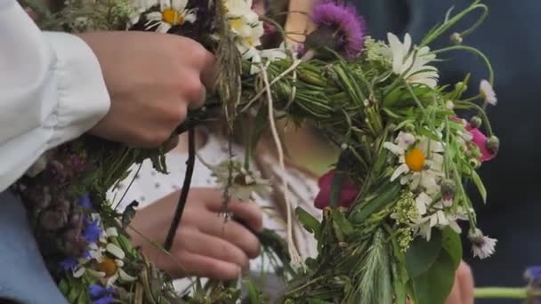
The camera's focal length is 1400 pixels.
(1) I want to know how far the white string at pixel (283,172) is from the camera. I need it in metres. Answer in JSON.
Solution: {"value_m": 1.051}
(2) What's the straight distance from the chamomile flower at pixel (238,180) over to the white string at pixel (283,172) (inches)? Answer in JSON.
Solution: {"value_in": 3.9}
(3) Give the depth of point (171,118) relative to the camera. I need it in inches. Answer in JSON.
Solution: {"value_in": 41.5}
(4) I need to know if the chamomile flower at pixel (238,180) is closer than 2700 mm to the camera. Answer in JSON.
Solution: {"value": true}
